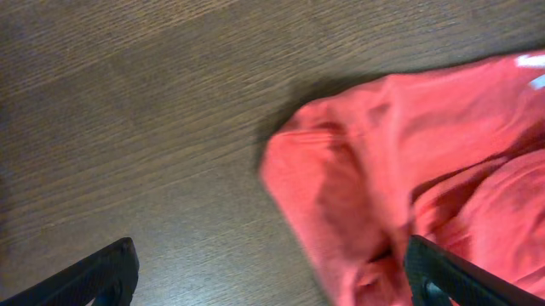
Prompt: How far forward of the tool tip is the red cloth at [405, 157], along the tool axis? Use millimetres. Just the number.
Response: 106

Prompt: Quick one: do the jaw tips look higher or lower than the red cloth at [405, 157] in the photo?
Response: lower

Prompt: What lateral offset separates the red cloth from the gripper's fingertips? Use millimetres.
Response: right: 96

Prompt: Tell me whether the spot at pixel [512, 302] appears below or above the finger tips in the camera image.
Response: below

